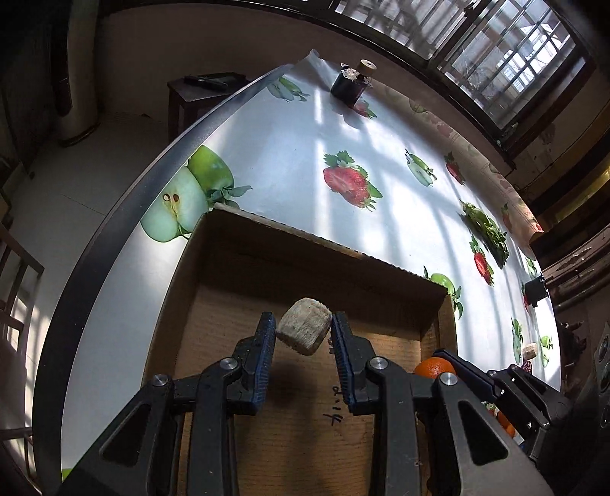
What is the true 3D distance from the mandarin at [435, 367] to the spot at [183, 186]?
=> about 21.0 cm
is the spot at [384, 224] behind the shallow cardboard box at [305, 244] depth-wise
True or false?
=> true
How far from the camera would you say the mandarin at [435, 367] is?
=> about 12.3 cm
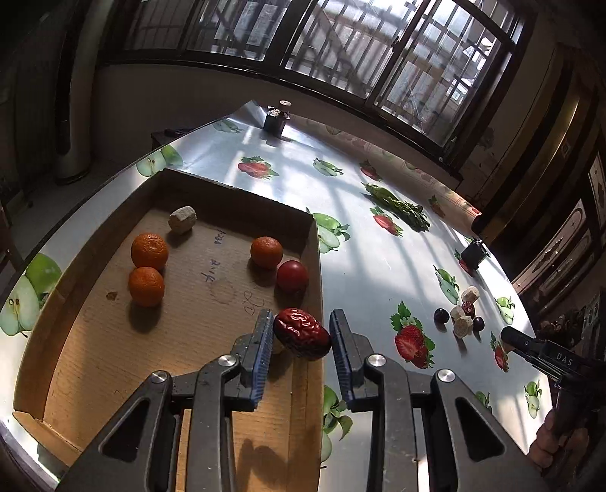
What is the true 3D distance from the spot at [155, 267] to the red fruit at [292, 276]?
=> about 12.6 cm
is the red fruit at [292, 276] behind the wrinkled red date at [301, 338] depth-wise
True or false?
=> true
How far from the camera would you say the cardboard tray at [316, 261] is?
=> about 22.8 cm
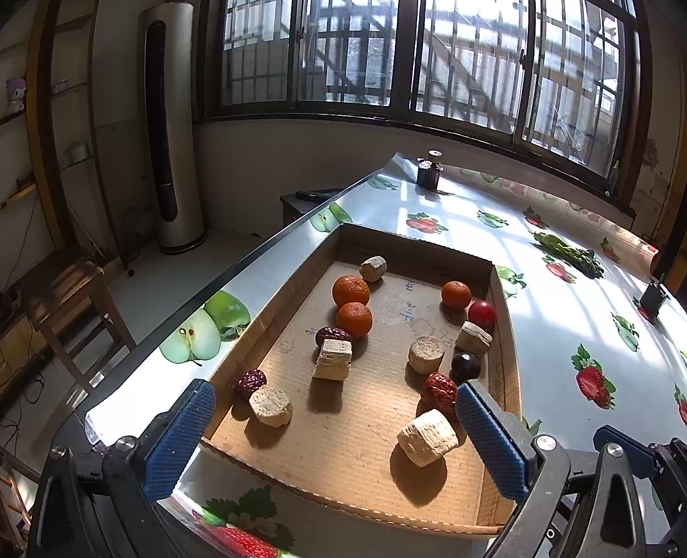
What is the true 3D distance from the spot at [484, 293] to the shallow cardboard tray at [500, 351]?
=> about 10.8 cm
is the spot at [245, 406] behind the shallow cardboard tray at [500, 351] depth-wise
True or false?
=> false
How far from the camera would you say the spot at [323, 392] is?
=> about 20.4 cm
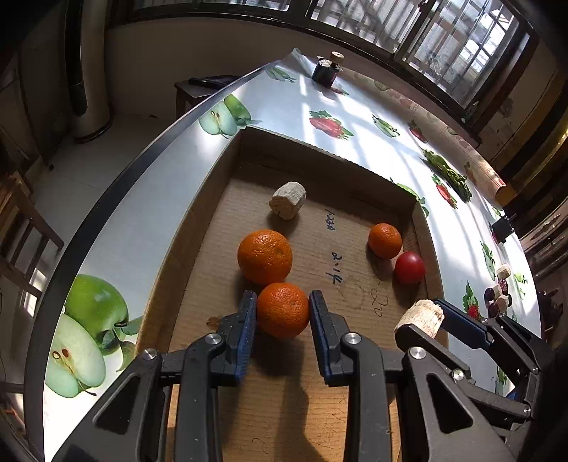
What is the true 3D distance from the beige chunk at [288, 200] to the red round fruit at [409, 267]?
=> about 12.3 cm
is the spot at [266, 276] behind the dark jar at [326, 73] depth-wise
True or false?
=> false
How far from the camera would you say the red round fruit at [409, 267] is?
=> about 17.2 cm
